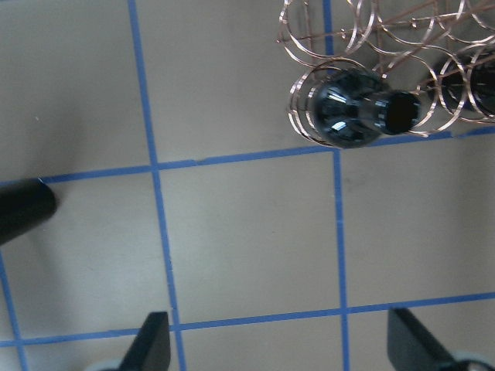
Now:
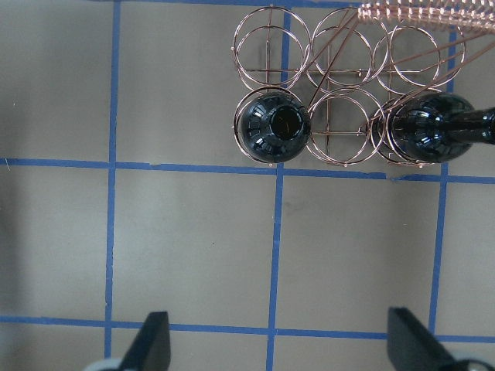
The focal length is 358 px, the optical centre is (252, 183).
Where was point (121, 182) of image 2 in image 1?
[167, 184]
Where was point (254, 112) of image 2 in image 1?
[328, 95]
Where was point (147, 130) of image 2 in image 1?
[185, 123]
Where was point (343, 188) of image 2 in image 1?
[405, 155]
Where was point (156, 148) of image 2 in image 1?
[198, 141]
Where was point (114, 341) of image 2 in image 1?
[186, 343]
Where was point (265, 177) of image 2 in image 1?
[320, 155]
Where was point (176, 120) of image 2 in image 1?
[215, 108]
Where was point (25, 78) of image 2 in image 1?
[42, 86]
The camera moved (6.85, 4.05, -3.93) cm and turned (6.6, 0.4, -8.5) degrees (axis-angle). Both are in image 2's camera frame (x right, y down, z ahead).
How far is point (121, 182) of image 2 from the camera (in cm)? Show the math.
In image 1: (167, 184)
Lens distortion: small
Corrected for the turn = (167, 184) rotated by (-6.6, -0.4, 8.5) degrees = (162, 212)
Shift in x = 162 - 121 = 41 px
Pixels from centre = 162 - 252 = -90 px
Depth = (focal length × move right - pixels from centre × move ahead) / shift = (358 × 6.85 - (-90) × (-3.93)) / 41 = (2452.3 - 353.7) / 41 = 2098.6 / 41 = 51.2 cm
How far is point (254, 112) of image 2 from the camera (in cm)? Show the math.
In image 1: (328, 95)
Lens distortion: small
Corrected for the turn = (328, 95) rotated by (-6.6, -0.4, 8.5) degrees = (333, 149)
Shift in x = 333 - 254 = 79 px
Pixels from centre = 333 - 252 = 81 px
Depth = (focal length × move right - pixels from centre × move ahead) / shift = (358 × 6.85 - 81 × (-3.93)) / 79 = (2452.3 - (-318.33)) / 79 = 2770.63 / 79 = 35.1 cm
